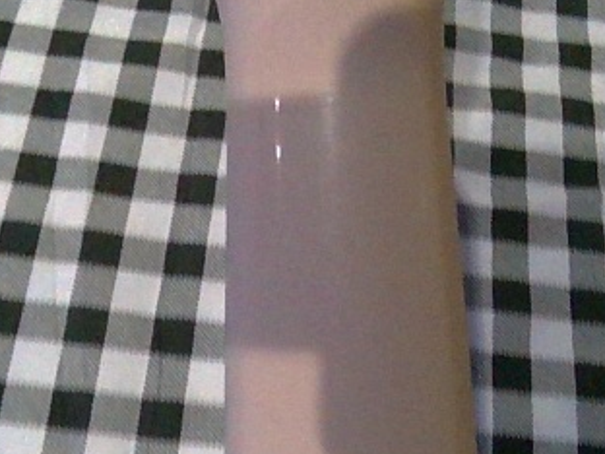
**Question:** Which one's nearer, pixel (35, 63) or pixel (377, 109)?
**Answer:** Pixel (377, 109).

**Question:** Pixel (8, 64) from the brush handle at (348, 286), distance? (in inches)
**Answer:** Straight line: 6.8 in.

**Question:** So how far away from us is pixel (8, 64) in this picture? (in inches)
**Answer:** Close to 8.4 in.

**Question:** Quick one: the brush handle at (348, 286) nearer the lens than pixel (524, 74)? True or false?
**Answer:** True

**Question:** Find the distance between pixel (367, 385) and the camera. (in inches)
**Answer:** Depth: 2.8 in.

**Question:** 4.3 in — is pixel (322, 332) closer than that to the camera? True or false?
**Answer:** True

